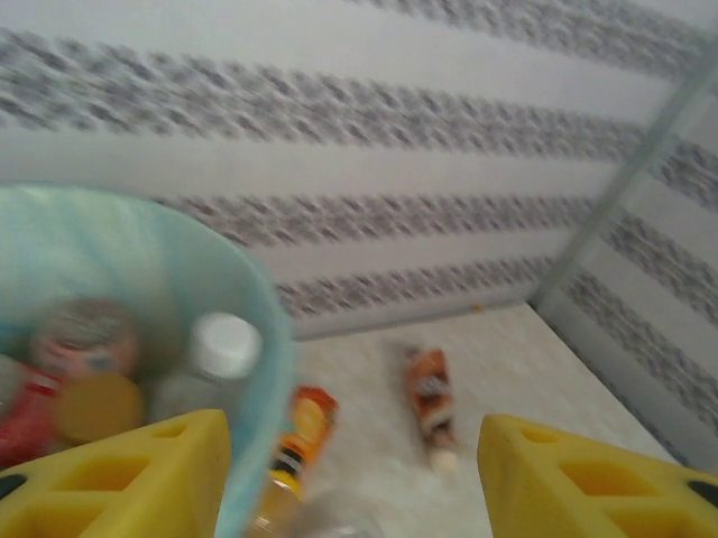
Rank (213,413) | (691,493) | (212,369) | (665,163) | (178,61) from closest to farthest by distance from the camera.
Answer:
(691,493) → (213,413) → (212,369) → (178,61) → (665,163)

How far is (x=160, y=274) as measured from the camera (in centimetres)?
32.7

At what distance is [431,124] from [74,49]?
1.160 feet

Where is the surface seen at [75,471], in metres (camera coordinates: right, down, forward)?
(-0.042, 0.030, 0.067)

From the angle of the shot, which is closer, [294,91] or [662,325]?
[294,91]

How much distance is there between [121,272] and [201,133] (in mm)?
151

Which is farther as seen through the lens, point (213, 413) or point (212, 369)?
point (212, 369)

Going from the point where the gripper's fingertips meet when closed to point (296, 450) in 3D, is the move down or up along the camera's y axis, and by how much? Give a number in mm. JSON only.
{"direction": "down", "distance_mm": 150}

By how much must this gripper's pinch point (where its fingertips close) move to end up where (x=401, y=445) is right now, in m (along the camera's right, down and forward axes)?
(0.062, 0.186, 0.468)

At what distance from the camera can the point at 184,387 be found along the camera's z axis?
256mm

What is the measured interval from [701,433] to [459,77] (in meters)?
0.676

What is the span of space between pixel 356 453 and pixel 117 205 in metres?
0.391

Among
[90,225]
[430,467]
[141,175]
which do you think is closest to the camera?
[90,225]

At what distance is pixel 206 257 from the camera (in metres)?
0.307

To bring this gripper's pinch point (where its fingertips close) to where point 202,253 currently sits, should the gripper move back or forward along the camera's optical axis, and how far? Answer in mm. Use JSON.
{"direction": "forward", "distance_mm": 214}

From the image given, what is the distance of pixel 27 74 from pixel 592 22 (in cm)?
57.5

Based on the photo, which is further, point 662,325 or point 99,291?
point 662,325

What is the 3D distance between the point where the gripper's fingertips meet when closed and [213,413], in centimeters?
3.0

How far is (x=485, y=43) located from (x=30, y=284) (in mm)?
478

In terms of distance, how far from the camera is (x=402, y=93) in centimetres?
46.9

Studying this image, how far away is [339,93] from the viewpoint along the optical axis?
43.7 cm

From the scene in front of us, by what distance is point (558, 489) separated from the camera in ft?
0.203

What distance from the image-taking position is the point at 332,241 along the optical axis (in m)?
0.570

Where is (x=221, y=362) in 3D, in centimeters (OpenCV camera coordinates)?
(-6.8, 4.7, 23.2)

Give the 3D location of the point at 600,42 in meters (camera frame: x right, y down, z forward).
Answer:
(0.308, -0.285, 0.538)

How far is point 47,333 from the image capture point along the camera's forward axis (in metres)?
0.317

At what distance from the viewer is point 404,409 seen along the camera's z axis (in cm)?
60.7
